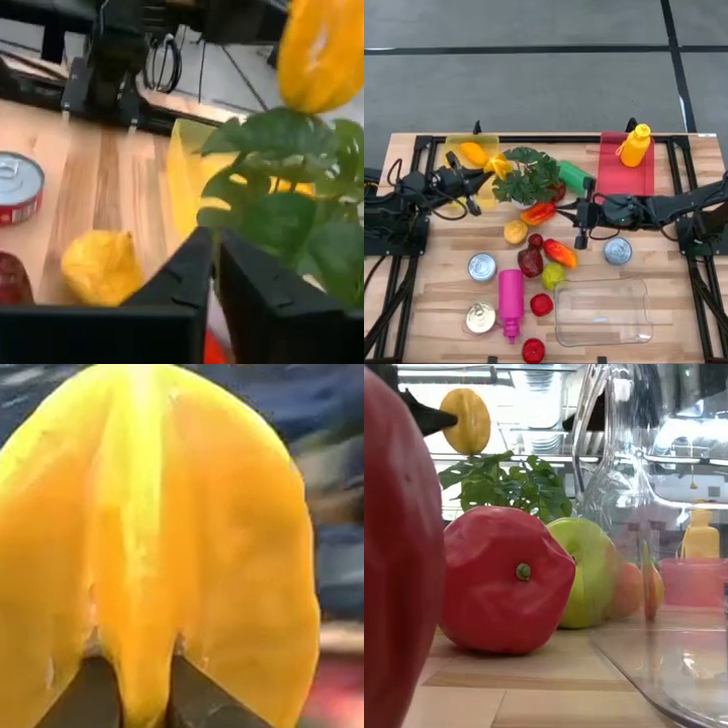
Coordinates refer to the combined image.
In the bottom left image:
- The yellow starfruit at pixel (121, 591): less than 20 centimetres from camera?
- Yes
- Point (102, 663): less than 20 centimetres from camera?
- Yes
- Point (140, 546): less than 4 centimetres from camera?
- No
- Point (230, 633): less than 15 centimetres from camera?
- Yes
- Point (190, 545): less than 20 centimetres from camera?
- Yes
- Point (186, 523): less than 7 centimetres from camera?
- No
